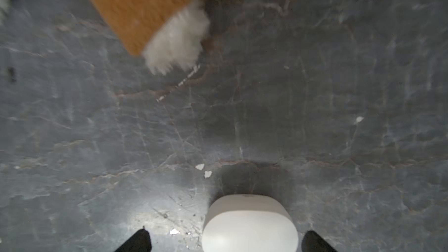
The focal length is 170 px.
What lateral offset separates the shut white charging case near (x=249, y=241) from the gripper's fingertips?
right by 0.014 metres
in gripper frame, up/down to the shut white charging case near (x=249, y=241)?
down by 0.009 metres
